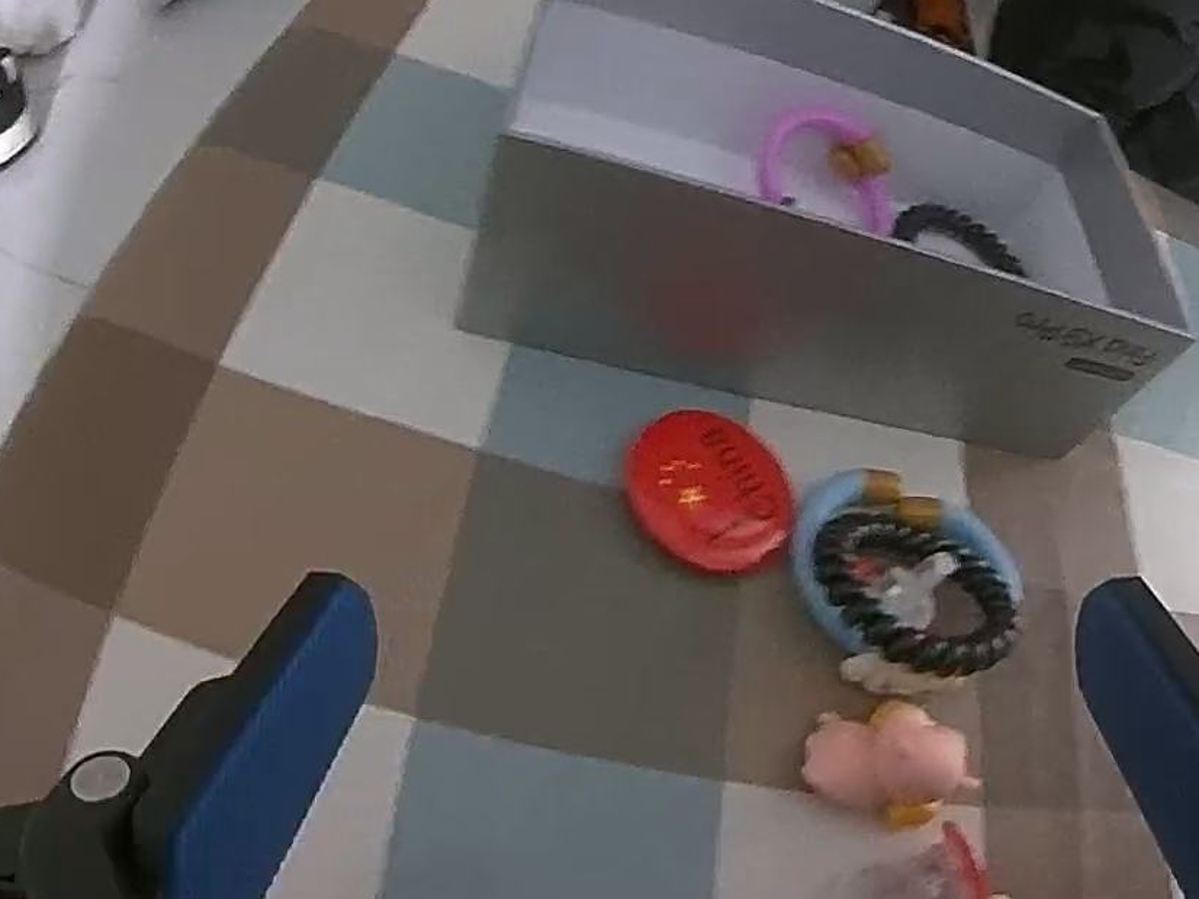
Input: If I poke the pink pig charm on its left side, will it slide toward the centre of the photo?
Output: No.
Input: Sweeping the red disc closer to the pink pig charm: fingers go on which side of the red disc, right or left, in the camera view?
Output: Left.
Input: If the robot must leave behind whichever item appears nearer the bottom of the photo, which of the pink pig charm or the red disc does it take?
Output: The red disc.
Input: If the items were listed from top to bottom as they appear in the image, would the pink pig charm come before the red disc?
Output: No.
